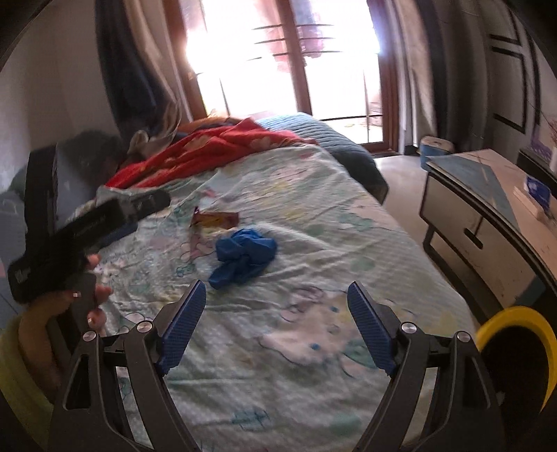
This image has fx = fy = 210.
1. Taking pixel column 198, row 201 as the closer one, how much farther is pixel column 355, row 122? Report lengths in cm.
Around 128 cm.
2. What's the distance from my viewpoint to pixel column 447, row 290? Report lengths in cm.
Around 16 cm.
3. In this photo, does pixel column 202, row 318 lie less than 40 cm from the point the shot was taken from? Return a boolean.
True
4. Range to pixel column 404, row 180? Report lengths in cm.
Around 140 cm.
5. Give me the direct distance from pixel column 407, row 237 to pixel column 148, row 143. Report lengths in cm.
Around 126 cm.
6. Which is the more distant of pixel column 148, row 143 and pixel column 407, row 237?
Pixel column 148, row 143.
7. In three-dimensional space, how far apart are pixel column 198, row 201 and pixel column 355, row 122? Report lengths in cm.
Around 178 cm.
